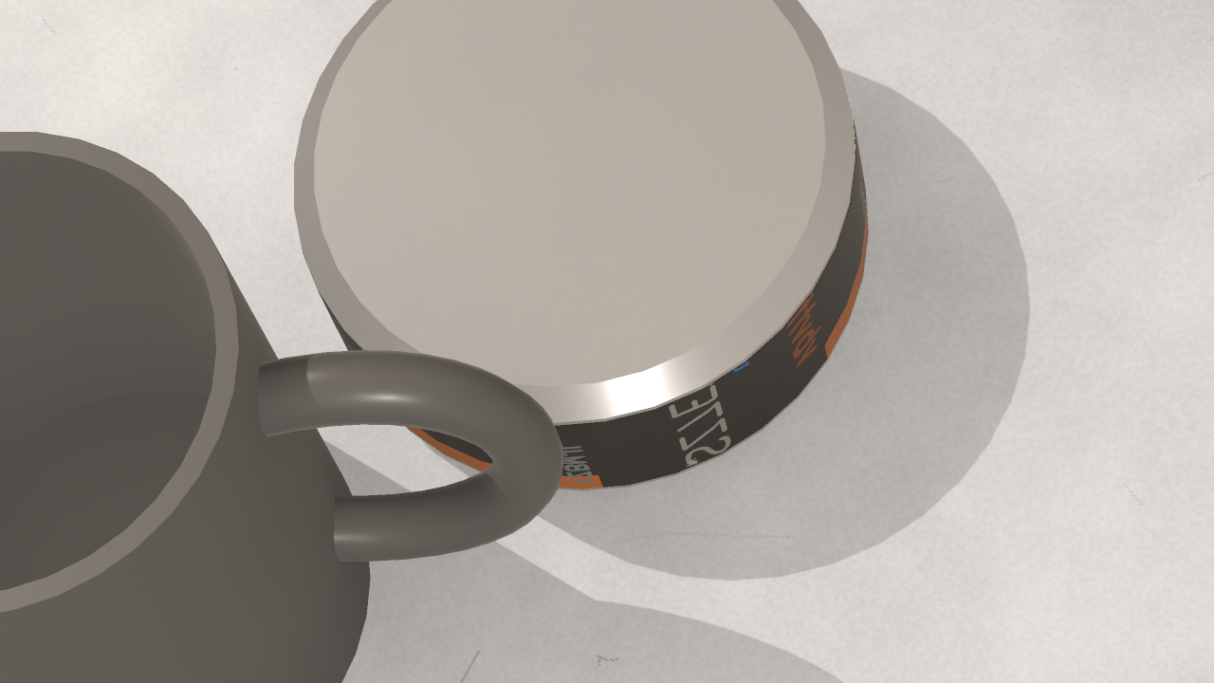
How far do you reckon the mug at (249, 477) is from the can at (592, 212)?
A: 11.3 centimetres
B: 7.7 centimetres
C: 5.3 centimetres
B
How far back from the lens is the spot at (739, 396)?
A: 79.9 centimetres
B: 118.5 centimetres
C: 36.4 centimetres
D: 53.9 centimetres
D
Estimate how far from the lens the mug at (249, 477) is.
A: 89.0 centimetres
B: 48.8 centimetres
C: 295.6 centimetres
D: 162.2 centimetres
B
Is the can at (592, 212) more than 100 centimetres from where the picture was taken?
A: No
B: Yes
A
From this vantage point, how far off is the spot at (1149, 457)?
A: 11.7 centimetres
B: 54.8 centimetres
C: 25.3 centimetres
B
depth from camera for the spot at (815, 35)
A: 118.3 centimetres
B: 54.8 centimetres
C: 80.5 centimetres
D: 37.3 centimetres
B
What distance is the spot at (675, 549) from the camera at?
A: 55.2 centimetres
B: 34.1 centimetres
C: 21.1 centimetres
A
